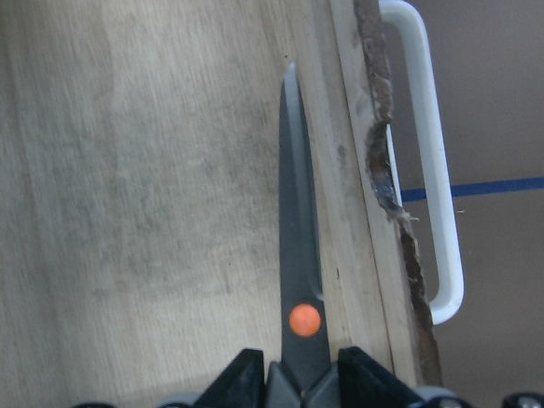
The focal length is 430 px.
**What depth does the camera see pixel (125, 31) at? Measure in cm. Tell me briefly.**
The distance from the camera to pixel (125, 31) is 23.1 centimeters.

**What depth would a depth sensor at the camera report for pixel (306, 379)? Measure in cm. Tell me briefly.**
The estimated depth of pixel (306, 379) from the camera is 14.0 centimeters.

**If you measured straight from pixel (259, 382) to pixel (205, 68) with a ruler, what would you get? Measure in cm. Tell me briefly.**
Pixel (259, 382) and pixel (205, 68) are 16.8 centimeters apart.

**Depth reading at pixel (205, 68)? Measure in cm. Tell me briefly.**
The distance between the lens and pixel (205, 68) is 23.9 centimeters.

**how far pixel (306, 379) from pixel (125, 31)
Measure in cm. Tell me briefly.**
A straight line from pixel (306, 379) to pixel (125, 31) would be 19.6 centimeters long.

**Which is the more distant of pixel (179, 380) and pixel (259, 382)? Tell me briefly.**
In this photo, of pixel (179, 380) and pixel (259, 382), the more distant one is pixel (179, 380).

